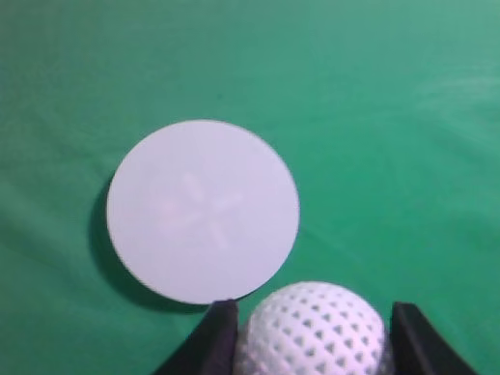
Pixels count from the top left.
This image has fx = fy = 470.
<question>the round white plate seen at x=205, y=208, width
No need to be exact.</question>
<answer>Approximately 5 in</answer>
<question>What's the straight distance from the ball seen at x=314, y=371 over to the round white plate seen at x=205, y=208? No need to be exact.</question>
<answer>Approximately 9 in</answer>
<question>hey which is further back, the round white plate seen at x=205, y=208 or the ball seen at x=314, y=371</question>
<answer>The round white plate</answer>
